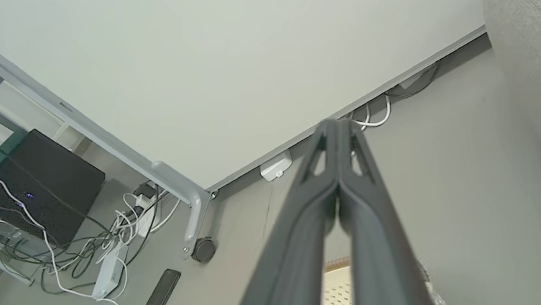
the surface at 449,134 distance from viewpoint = 67 cm
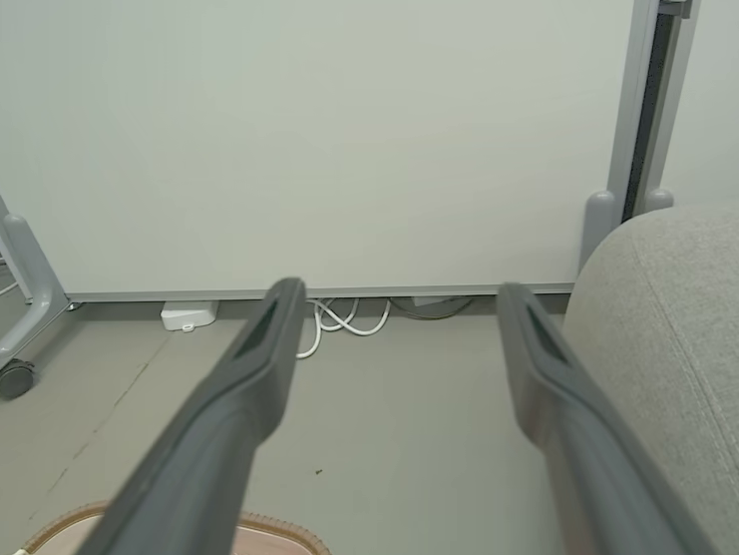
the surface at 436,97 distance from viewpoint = 64 cm
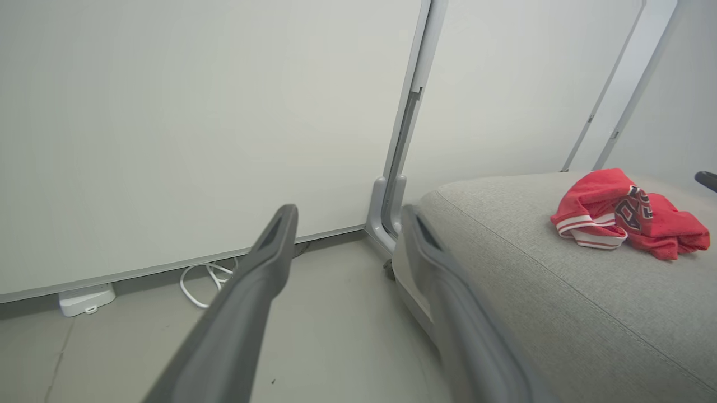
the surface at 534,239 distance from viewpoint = 40 cm
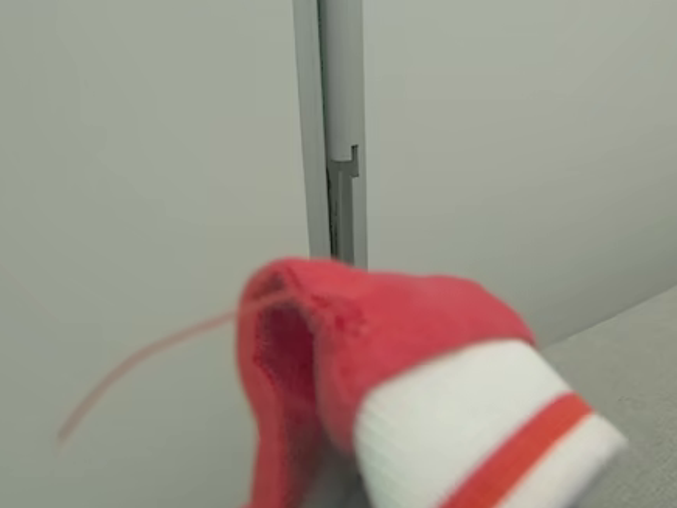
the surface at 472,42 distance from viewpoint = 82 cm
